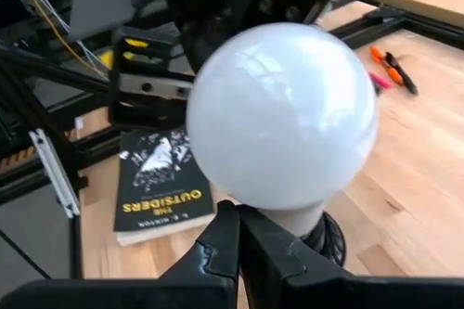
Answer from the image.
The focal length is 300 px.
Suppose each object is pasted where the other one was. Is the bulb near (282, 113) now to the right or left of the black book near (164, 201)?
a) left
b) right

a

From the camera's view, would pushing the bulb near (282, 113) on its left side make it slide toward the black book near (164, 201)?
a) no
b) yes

a

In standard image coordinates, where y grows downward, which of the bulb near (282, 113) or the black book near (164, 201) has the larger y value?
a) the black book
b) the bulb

a

